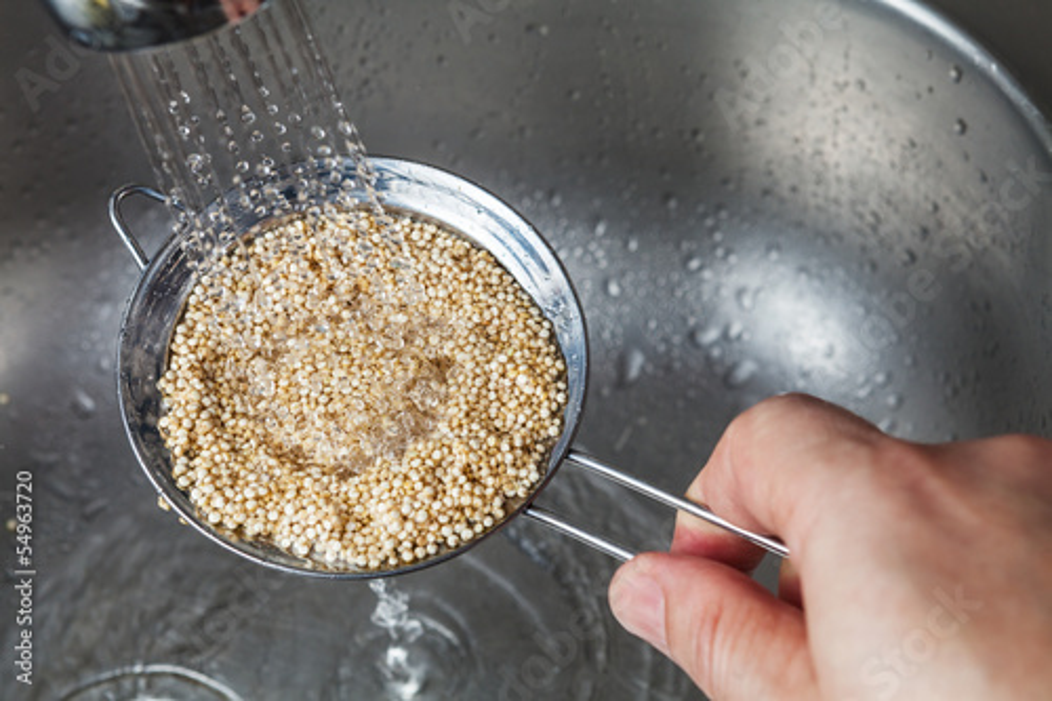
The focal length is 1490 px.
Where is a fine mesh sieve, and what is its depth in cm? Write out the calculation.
Pixel: (419, 203)
Edge pixels: (123, 329), (785, 550)
Apparent size = sqrt((785 - 123)**2 + (550 - 329)**2) = 698 px
Physical size ~ 18.1 cm
Depth = focal length * physical size / apparent size = 1490 * 18.1 / 698 = 38.6 cm
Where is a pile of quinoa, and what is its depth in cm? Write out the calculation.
Pixel: (360, 392)
Edge pixels: (163, 392), (562, 388)
Apparent size = sqrt((562 - 163)**2 + (392 - 388)**2) = 399 px
Physical size ~ 9.9 cm
Depth = focal length * physical size / apparent size = 1490 * 9.9 / 399 = 37.0 cm
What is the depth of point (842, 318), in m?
0.458
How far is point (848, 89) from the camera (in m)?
0.438
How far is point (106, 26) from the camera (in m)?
0.269
